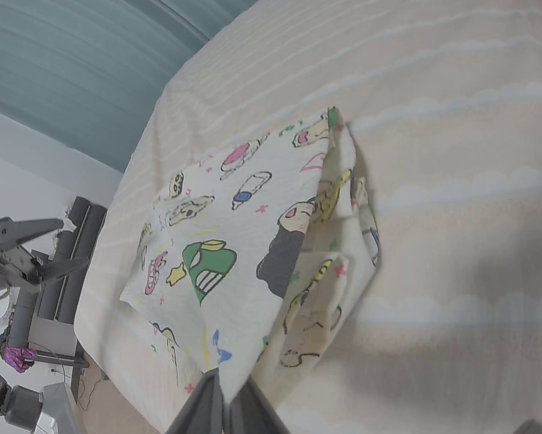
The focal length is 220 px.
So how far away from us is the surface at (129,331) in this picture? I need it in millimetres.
Roughly 266 mm.
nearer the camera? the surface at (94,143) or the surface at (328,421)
The surface at (328,421).
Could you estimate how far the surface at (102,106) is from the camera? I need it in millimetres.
Roughly 1375 mm.
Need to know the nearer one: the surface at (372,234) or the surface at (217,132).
The surface at (372,234).
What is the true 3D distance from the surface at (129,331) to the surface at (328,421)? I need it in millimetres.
Roughly 316 mm.
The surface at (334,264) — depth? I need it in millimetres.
Roughly 122 mm.
